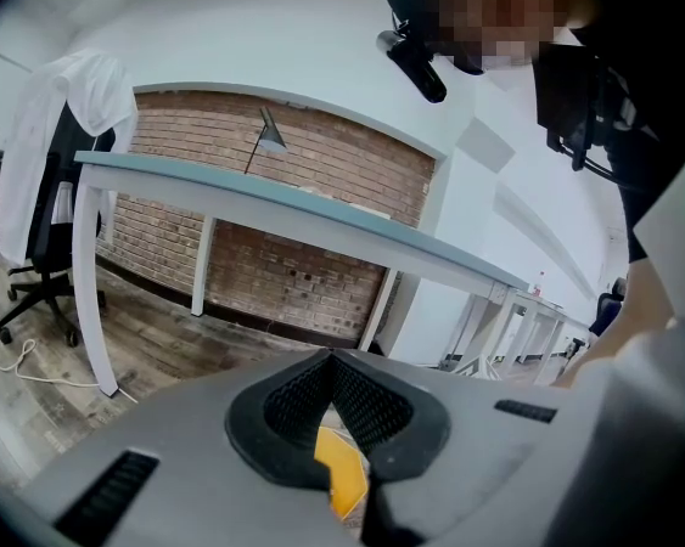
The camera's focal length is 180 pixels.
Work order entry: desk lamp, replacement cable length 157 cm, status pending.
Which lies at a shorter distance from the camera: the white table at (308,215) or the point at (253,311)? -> The white table at (308,215).
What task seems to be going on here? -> Handling a yellow object with a gripper
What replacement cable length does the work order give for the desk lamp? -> The work order gives a replacement cable length of 157 cm.
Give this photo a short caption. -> Gripper's view of a bright workspace
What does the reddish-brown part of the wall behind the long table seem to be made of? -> Brick
